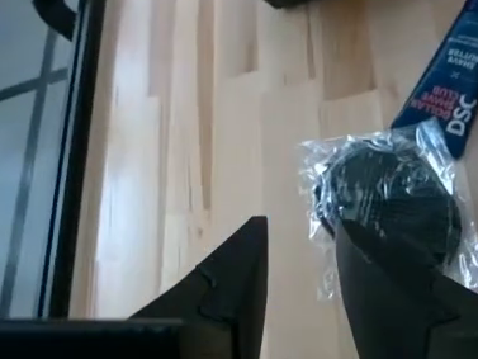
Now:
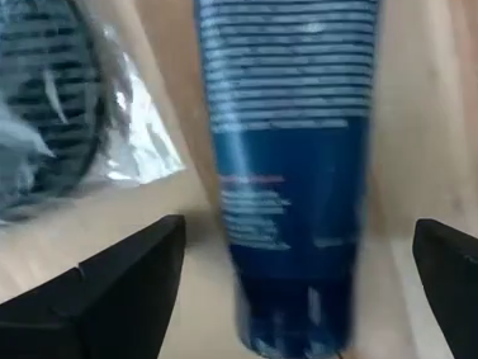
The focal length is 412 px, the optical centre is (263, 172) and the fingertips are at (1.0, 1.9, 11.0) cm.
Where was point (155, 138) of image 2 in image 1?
out of view
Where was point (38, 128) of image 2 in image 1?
[429, 248]
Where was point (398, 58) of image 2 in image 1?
out of view
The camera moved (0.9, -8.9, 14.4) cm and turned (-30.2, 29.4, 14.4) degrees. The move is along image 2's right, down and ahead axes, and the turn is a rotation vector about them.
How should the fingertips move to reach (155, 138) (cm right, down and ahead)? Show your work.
Match in image 1: out of view, so can't triangulate
Depth by eye ≈ 10.0 cm
Right of the camera = (x - centre x) * depth / focal length = (155 - 263) * 10.0 / 412 = -2.6 cm
Down from the camera = (y - centre y) * depth / focal length = (138 - 172) * 10.0 / 412 = -0.8 cm
From the fingertips = (right, down, depth) - fingertips = (-2.6, -0.8, 10.0) - (1.0, 1.9, 11.0) = (-3.6, -2.7, -1.0) cm
Between the fingers? no
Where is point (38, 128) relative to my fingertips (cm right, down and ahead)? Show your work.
Match in image 1: (429, 248)
Lens distortion: small
With the camera's turn undone = (429, 248) rotated by (30.2, -29.4, -14.4) degrees = (194, 7)
Parallax in x = 194 - 38 = 156 px
Pixels from centre = 194 - 263 = -69 px
Depth = (focal length * move right - pixels from centre * move ahead) / parallax = (412 * 0.9 - (-69) * 14.4) / 156 = (370.8 - (-993.6)) / 156 = 1364.4 / 156 = 8.7 cm
Right of the camera = (x - centre x) * depth / focal length = (38 - 263) * 8.7 / 412 = -4.8 cm
Down from the camera = (y - centre y) * depth / focal length = (128 - 172) * 8.7 / 412 = -0.9 cm
From the fingertips = (right, down, depth) - fingertips = (-4.8, -0.9, 8.7) - (1.0, 1.9, 11.0) = (-5.8, -2.8, -2.3) cm
Between the fingers? no
